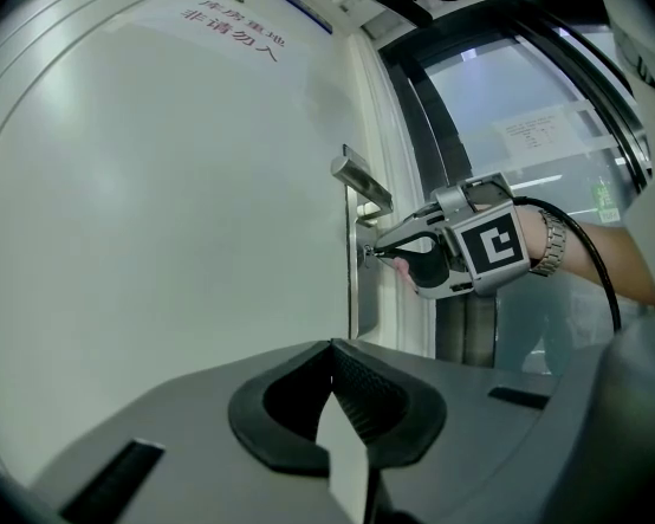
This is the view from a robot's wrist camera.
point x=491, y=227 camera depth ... 11.1cm
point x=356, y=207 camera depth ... 26.4cm
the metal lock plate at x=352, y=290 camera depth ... 25.4cm
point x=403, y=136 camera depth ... 39.7cm
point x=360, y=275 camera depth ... 26.1cm
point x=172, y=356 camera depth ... 9.7cm
